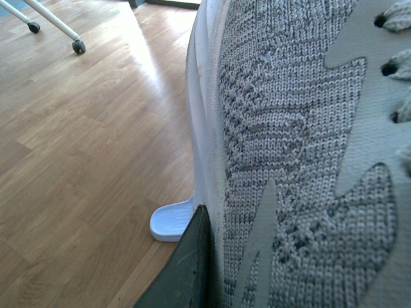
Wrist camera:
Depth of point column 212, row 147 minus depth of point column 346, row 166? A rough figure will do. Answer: ~3 cm
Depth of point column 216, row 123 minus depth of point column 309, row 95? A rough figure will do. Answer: ~2 cm
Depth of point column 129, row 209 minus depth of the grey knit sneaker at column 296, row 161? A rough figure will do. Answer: ~56 cm
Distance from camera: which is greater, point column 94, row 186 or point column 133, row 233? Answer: point column 94, row 186
